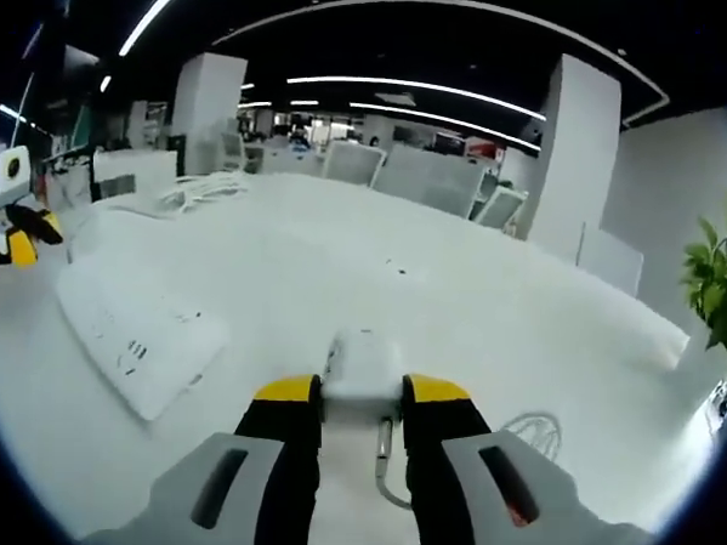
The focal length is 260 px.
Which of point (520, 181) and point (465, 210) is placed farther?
point (520, 181)

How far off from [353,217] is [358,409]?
1.600ft

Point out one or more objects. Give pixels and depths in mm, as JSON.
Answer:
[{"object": "charger", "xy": [362, 367], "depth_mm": 112}]

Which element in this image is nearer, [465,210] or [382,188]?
[465,210]

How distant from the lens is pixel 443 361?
20.6 centimetres

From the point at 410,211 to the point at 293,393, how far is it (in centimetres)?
70.8

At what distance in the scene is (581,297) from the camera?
432 mm

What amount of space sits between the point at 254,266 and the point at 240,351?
13.6cm

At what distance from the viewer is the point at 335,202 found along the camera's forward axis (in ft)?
2.154

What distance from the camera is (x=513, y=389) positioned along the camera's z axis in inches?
7.20

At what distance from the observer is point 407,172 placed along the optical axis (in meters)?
1.061

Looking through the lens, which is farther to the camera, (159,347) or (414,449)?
(159,347)

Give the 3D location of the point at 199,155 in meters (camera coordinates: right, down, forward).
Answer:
(-2.750, -1.932, 3.345)

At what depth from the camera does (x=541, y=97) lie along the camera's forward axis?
235.6 cm

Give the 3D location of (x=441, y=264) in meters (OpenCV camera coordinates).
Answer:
(0.127, -0.014, 0.410)

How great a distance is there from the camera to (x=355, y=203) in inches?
26.74

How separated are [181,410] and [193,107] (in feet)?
15.527

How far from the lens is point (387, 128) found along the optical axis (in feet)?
13.557
